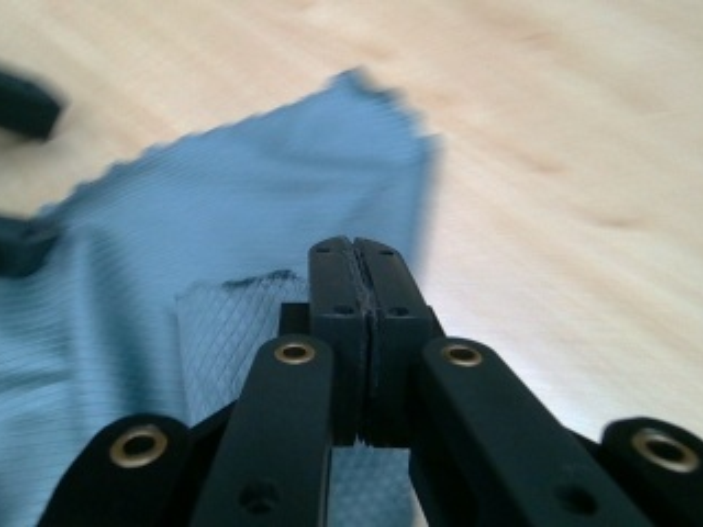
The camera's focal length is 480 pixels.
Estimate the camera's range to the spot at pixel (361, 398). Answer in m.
0.080 m

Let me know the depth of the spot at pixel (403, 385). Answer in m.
0.078 m

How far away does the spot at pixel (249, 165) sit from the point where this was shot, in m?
0.189 m

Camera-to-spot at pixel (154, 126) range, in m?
0.189 m

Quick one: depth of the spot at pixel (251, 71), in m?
0.209 m

